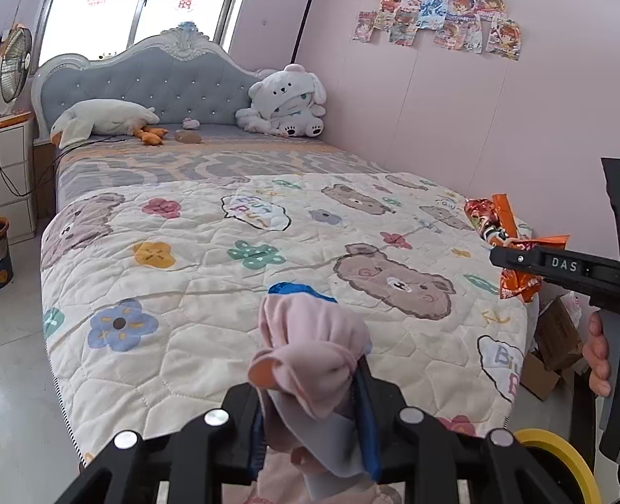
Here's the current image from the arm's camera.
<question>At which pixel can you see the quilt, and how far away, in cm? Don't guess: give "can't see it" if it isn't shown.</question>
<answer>x=193, y=290, 35.3cm</answer>
